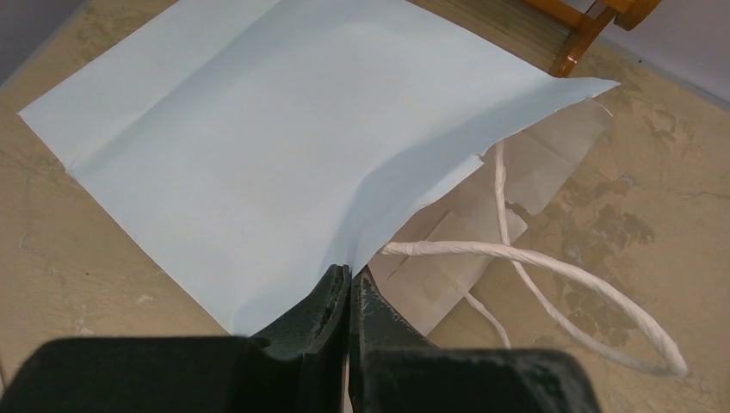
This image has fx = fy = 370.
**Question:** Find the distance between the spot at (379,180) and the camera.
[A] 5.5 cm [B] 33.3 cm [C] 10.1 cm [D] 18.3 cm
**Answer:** [D]

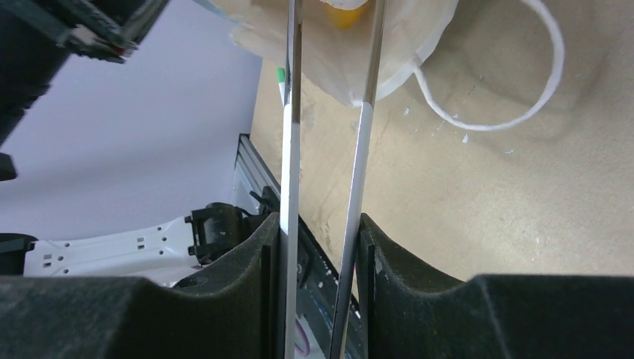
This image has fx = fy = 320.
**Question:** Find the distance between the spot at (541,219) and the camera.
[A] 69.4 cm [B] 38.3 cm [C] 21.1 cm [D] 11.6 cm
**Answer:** [C]

